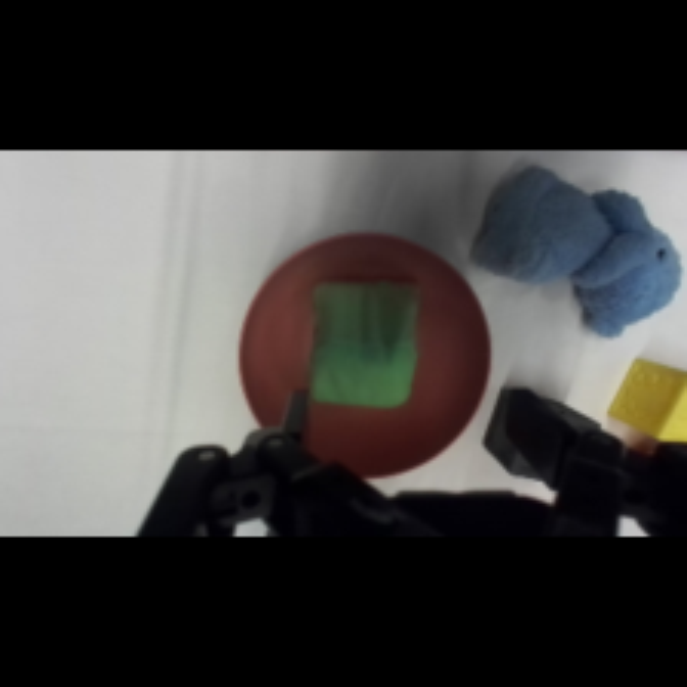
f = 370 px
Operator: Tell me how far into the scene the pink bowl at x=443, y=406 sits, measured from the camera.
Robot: 0.289 meters
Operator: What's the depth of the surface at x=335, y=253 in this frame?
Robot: 0.268 meters
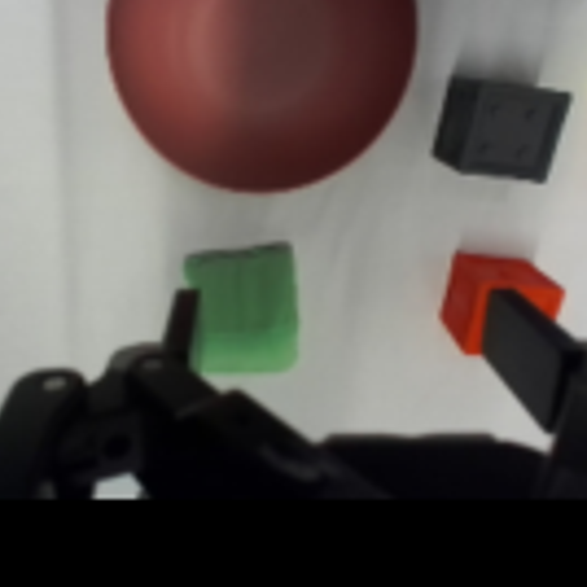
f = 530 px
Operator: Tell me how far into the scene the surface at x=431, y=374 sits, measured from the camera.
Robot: 0.455 meters
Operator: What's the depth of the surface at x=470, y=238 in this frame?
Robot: 0.406 meters
